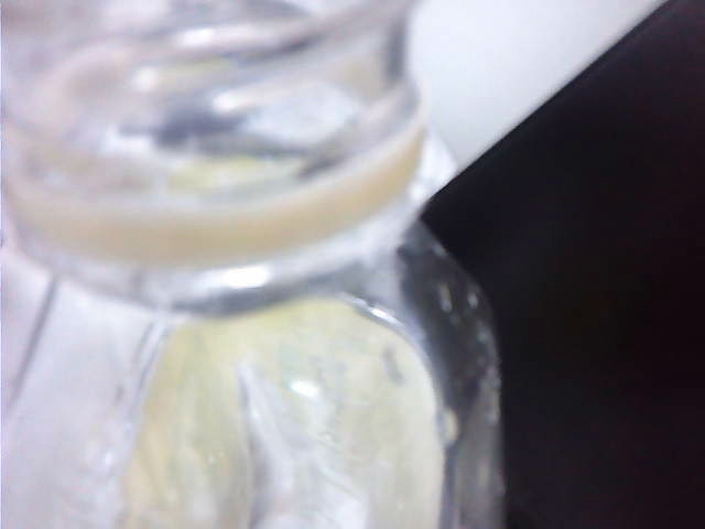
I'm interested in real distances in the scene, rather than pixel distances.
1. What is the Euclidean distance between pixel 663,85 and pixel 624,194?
4.3 cm
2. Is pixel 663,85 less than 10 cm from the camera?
no
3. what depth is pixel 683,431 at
19.9 cm
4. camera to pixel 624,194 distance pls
20.4 cm
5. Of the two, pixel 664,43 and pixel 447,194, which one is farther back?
pixel 447,194
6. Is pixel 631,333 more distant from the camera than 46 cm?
no
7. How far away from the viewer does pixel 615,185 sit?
20.6 cm
